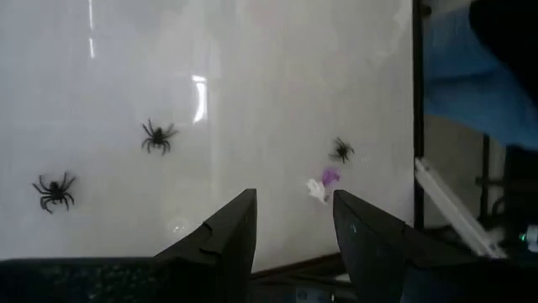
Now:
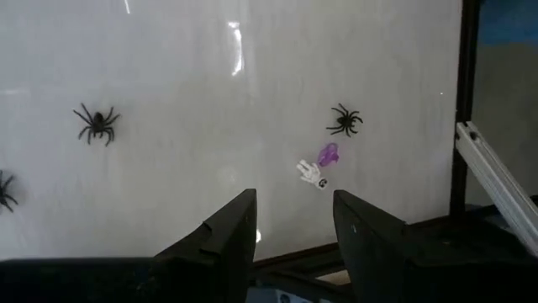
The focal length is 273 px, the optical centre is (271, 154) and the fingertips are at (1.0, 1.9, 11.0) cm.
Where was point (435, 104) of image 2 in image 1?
[399, 144]
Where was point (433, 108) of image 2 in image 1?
[397, 147]
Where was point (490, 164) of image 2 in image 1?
[441, 188]
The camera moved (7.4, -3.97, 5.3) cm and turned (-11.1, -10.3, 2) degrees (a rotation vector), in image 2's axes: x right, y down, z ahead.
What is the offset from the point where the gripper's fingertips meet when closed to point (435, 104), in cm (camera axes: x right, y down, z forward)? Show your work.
Match in image 1: (399, 144)
Lens distortion: small
Corrected for the turn = (399, 144) rotated by (11.1, 10.3, -2) degrees = (469, 79)
Shift in x = 469 - 435 = 34 px
Pixels from centre = 469 - 271 = 198 px
Depth = (focal length × move right - pixels from centre × move ahead) / shift = (273 × 7.4 - 198 × 5.3) / 34 = (2020.2 - 1049.4) / 34 = 970.8 / 34 = 28.6 cm
Right of the camera ≈ 17.5 cm
Down from the camera ≈ -5.2 cm
Offset = (right, down, depth) - fingertips = (17.5, -5.2, 28.6) - (1.0, 1.9, 11.0) = (16.5, -7.1, 17.6) cm
Between the fingers? no
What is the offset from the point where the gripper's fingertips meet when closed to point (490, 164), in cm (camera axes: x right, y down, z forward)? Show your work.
Match in image 1: (441, 188)
Lens distortion: small
Corrected for the turn = (441, 188) rotated by (11.1, 10.3, -2) degrees = (518, 128)
Shift in y = 128 - 164 = -36 px
Pixels from centre = 128 - 154 = -26 px
Depth = (focal length × move down - pixels from centre × move ahead) / shift = (273 × (-3.97) - (-26) × 5.3) / (-36) = (-1083.81 - (-137.8)) / (-36) = -946.01 / (-36) = 26.3 cm
Right of the camera ≈ 21.4 cm
Down from the camera ≈ 1.0 cm
Offset = (right, down, depth) - fingertips = (21.4, 1.0, 26.3) - (1.0, 1.9, 11.0) = (20.4, -0.9, 15.3) cm
Between the fingers? no
